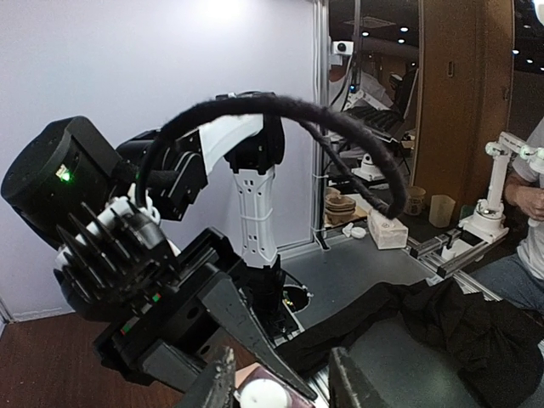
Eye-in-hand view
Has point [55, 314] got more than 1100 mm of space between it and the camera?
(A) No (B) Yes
(A)
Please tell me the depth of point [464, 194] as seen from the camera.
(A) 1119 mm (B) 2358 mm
(B)
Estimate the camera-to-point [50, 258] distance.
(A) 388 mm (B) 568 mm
(B)
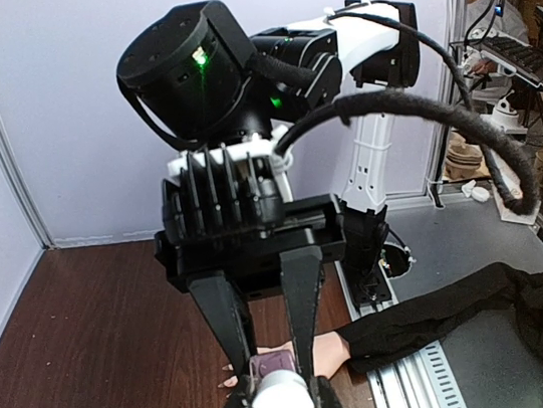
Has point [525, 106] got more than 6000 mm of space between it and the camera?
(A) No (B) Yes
(A)
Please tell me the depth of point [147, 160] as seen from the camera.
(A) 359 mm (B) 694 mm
(B)
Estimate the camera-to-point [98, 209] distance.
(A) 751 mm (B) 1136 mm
(A)
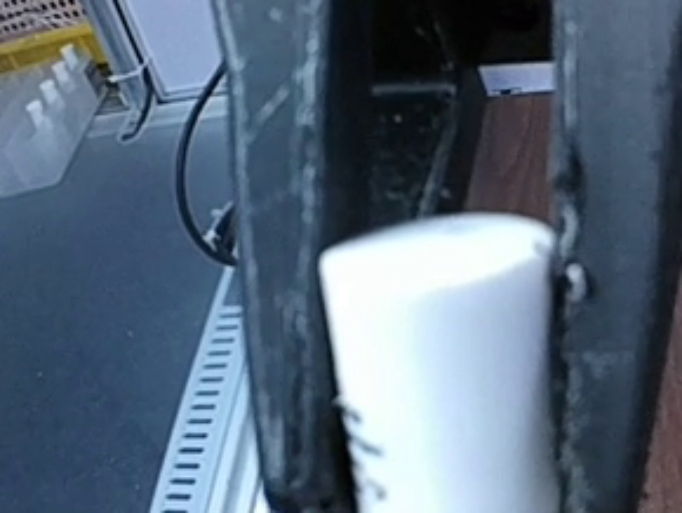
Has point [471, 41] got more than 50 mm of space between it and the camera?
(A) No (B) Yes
(B)
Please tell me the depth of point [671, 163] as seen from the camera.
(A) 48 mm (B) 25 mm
(A)
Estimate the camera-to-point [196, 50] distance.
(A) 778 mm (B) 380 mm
(A)
